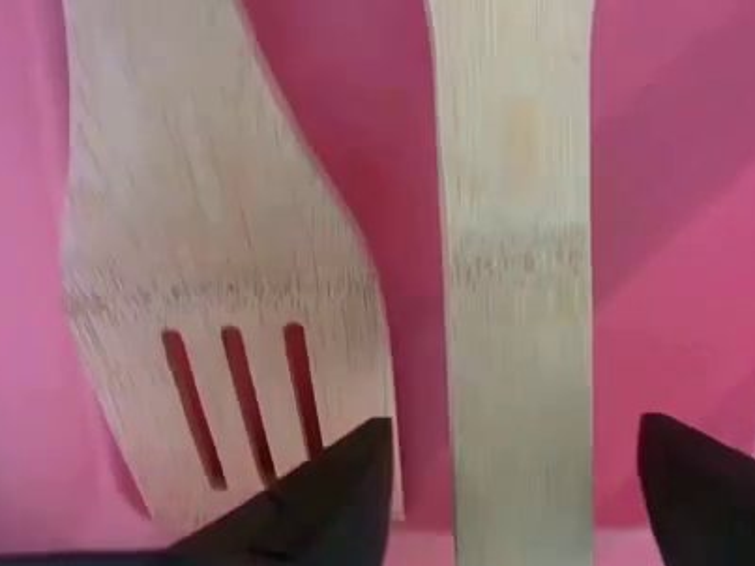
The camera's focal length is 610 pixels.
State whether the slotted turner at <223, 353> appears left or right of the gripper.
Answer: For the slotted turner at <223, 353>, it's left.
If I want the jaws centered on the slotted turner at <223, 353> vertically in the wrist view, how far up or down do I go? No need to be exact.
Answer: Moving 8 mm up aligns it.
